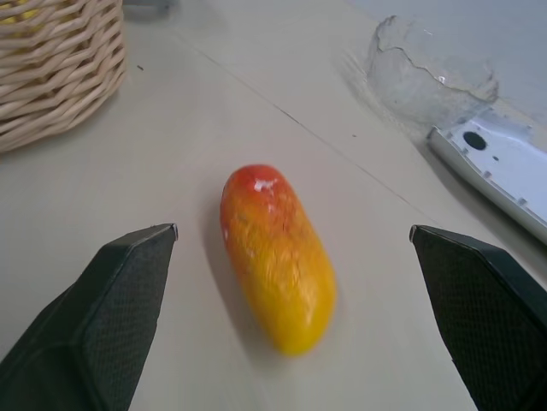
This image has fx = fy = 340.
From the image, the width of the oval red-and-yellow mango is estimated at 54 mm.
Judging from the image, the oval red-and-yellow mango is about 111 mm long.
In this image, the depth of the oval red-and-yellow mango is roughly 182 mm.
